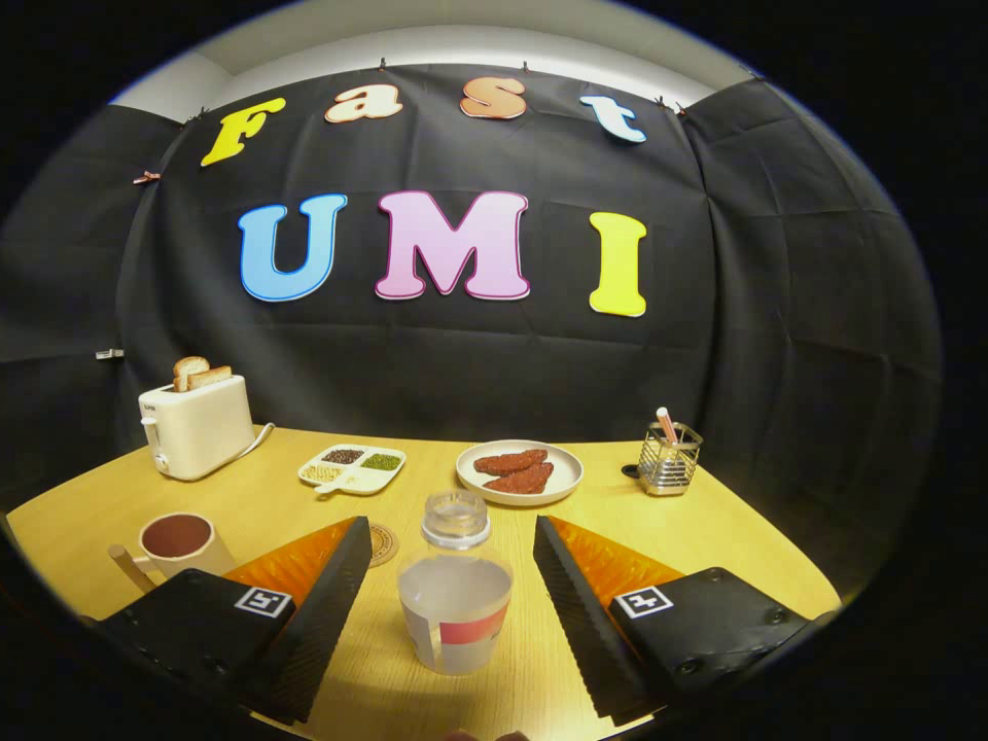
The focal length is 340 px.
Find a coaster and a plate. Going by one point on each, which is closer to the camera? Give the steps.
Coaster: pixel (381, 536), depth ~ 32.3 cm
Plate: pixel (568, 469), depth ~ 48.1 cm
Compare the depths: 32.3 < 48.1
Answer: coaster
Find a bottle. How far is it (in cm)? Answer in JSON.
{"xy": [454, 577], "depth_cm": 13.8}
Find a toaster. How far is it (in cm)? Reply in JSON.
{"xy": [192, 420], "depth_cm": 41.5}
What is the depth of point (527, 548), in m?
0.31
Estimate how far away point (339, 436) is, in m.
0.67
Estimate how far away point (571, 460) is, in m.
0.50
